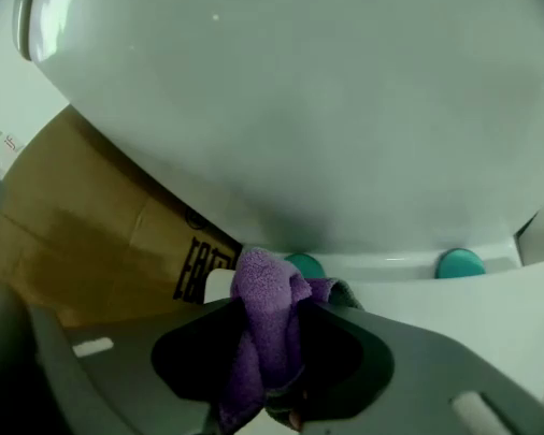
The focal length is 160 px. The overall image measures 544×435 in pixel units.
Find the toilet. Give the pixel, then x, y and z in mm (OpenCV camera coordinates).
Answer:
[306,91], at (12, -45, 49)

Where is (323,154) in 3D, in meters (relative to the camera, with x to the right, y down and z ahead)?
(0.024, -0.030, 0.072)

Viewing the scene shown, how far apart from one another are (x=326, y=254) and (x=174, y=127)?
6.90 inches

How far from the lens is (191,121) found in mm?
68

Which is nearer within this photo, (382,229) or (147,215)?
(382,229)

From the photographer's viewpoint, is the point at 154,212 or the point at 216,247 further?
the point at 216,247

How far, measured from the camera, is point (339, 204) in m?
0.10

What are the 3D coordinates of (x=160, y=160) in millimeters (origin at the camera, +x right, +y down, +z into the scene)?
(-76, -39, 97)

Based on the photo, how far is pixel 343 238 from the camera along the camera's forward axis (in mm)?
140

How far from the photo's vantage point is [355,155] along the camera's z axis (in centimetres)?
6.8

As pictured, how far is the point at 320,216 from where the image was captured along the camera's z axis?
0.12m

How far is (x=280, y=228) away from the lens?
14.9 centimetres

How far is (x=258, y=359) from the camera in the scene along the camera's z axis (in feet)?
0.25

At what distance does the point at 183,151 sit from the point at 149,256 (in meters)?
0.12

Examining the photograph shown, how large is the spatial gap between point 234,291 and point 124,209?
0.443 ft

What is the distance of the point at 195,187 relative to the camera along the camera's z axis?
11.9 cm

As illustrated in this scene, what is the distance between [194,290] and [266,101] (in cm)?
21.2

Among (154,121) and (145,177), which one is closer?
(154,121)
